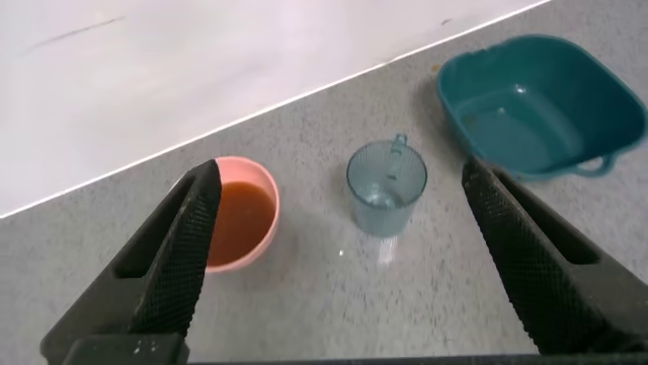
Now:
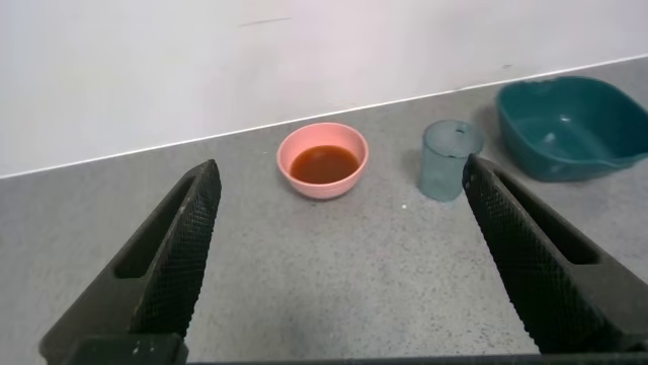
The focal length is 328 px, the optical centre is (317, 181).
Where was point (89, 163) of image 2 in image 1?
out of view
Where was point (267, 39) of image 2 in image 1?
[102, 52]
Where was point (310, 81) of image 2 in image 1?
[191, 93]
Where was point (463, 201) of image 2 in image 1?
[411, 231]
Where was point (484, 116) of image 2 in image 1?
[424, 96]
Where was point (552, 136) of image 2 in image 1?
[504, 110]
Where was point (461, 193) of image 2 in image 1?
[408, 220]
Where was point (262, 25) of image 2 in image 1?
[84, 35]
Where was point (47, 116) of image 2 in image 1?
out of view
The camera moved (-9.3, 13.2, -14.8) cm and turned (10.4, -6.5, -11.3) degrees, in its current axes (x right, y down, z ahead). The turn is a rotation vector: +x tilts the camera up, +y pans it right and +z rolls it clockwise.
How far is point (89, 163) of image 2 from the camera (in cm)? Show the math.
Match in image 1: out of view, so can't triangulate
Estimated depth ≈ 69.5 cm
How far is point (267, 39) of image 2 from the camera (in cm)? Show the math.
Match in image 1: (102, 52)
Lens distortion: small
Corrected for the turn = (102, 52) rotated by (-10.4, 6.5, 11.3) degrees = (182, 91)
Shift in x = 182 - 267 = -85 px
Pixels from centre = 182 - 317 = -135 px
Depth = (focal length × move right - pixels from centre × move ahead) / shift = (328 × (-9.3) - (-135) × (-14.8)) / (-85) = (-3050.4 - 1998) / (-85) = -5048.4 / (-85) = 59.4 cm
